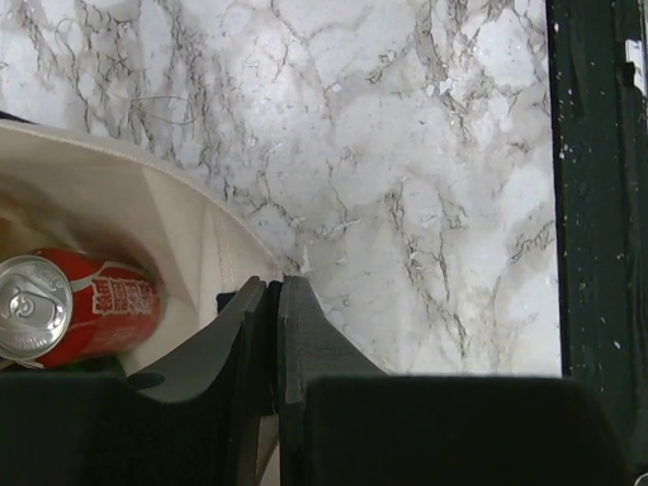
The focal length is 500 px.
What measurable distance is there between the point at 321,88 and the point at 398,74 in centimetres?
5.7

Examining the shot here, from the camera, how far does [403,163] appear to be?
35.9 centimetres

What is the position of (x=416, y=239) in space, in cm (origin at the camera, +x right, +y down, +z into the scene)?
(6.5, -0.3, 35.7)

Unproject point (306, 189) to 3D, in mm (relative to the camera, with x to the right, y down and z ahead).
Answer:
(-13, -39, 362)

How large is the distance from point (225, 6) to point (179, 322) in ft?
0.781

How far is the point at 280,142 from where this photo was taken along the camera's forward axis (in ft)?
1.193

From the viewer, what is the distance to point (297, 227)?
1.185 ft

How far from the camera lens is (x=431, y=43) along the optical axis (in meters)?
0.360

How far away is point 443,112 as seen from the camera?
35.9 cm

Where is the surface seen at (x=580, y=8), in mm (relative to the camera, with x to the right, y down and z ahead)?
(183, -168, 356)

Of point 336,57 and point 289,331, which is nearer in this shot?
point 289,331

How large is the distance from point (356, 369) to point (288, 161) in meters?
0.294

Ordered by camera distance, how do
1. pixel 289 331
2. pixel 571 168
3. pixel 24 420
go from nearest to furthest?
pixel 24 420, pixel 289 331, pixel 571 168

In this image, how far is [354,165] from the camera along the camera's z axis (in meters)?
0.361

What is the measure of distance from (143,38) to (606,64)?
1.118 ft

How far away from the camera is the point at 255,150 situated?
36.4cm

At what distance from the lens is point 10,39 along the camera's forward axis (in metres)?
0.376

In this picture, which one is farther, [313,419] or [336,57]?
[336,57]

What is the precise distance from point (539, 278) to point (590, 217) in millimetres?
55

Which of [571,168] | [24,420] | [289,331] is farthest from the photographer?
[571,168]

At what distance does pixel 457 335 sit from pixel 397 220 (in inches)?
3.57

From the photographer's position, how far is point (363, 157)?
0.360 meters

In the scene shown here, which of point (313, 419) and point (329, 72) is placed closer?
point (313, 419)
